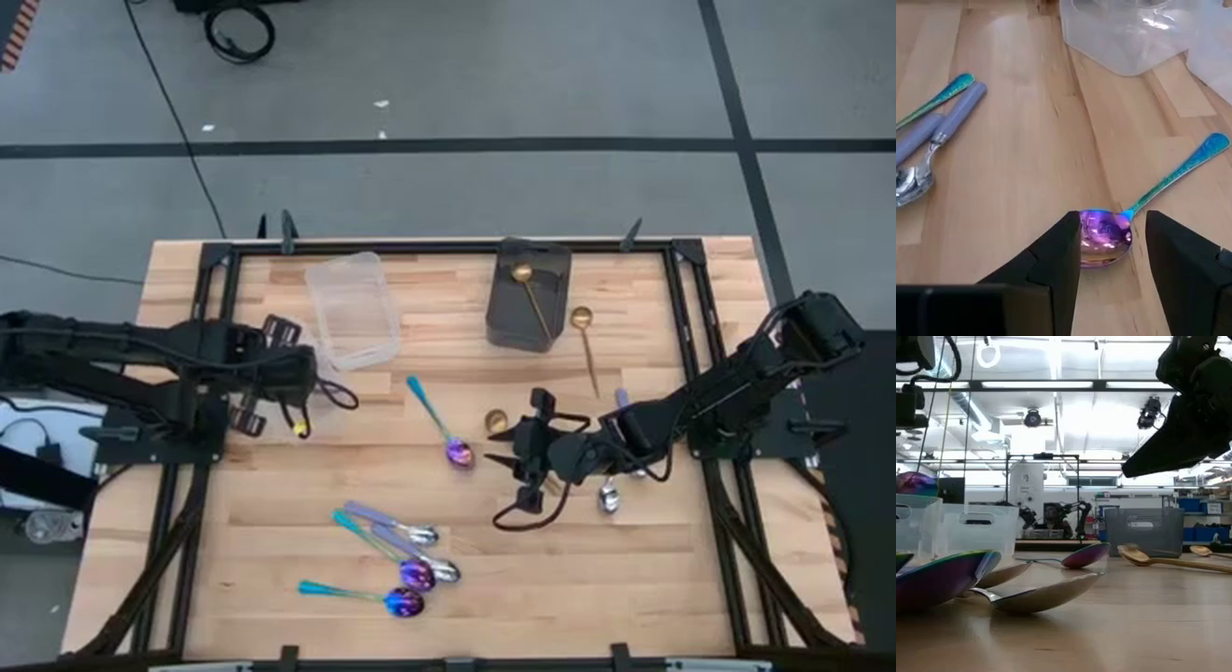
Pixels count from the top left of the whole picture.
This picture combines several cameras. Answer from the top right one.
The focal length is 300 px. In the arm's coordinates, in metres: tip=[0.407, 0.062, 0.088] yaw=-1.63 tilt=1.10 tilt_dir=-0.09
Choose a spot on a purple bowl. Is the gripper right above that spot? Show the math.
Purple bowl: at (1105, 237)
Where the gripper would land: (1095, 316)
Offset right in the picture ≈ 0.006 m
Offset up in the picture ≈ 0.039 m
Picture right, in the arm's axes = (cos(yaw), sin(yaw)) = (cos(-1.63), sin(-1.63)) = (-0.059, -0.998)
Picture up, in the arm's axes = (-sin(yaw), cos(yaw)) = (0.998, -0.059)
Move = offset right · picture right + offset up · picture up = 0.006 · (-0.059, -0.998) + 0.039 · (0.998, -0.059) = (0.039, -0.008) m
Goal = tip + move = (0.407, 0.062) + (0.039, -0.008) = (0.446, 0.054) m
Length of the move = √(0.039² + (-0.008)²) = 0.040 m
Lined up (within 0.02 m)? 0.040 ≥ 0.02, so no
